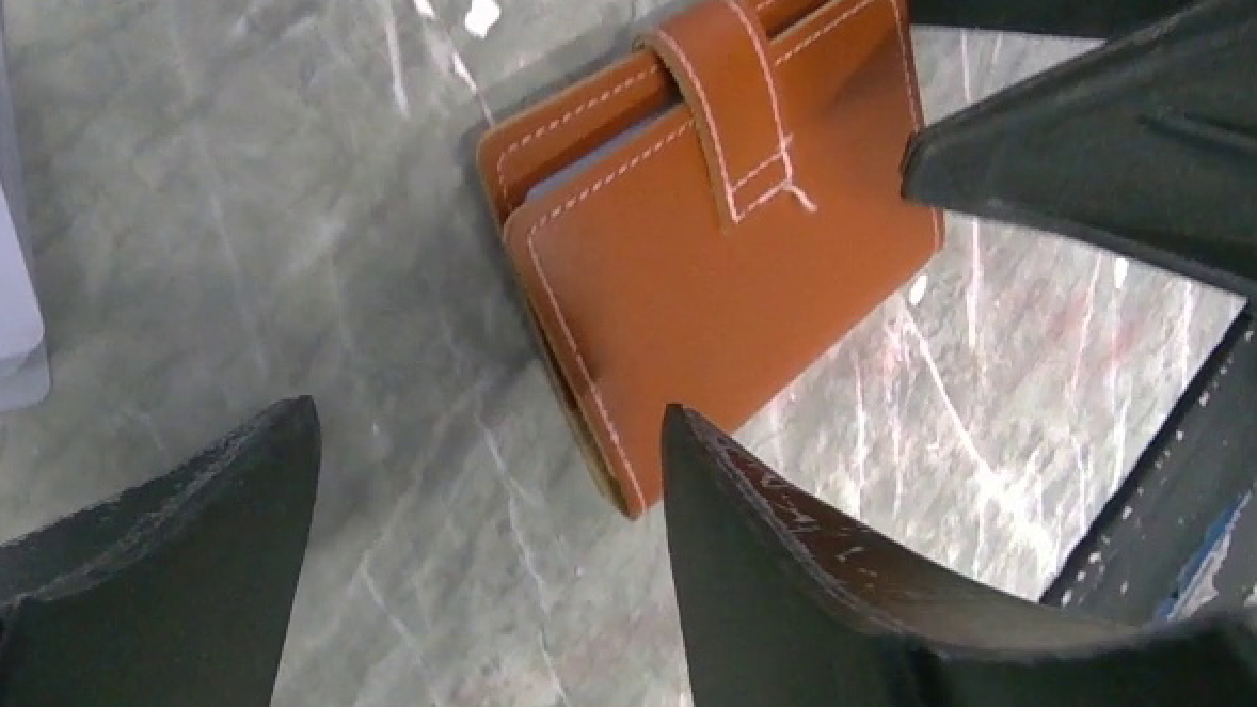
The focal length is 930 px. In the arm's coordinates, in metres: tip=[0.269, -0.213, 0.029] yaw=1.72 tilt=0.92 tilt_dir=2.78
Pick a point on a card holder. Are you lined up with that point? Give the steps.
Card holder: pixel (705, 218)
Spot straight below the gripper: (429, 400)
Error right in the image: about 0.048 m
Error up in the image: about 0.033 m
Image right, in the arm's axes = (cos(yaw), sin(yaw)) = (cos(1.72), sin(1.72)) = (-0.149, 0.989)
Image up, in the arm's axes = (-sin(yaw), cos(yaw)) = (-0.989, -0.149)
Move = error right * image right + error up * image up = 0.048 * (-0.149, 0.989) + 0.033 * (-0.989, -0.149) = (-0.040, 0.043) m
Goal = tip + move = (0.269, -0.213) + (-0.040, 0.043) = (0.229, -0.170) m
Length of the move = sqrt((-0.040)^2 + 0.043^2) = 0.059 m
Lined up (within 0.02 m)? 0.059 >= 0.02, so no
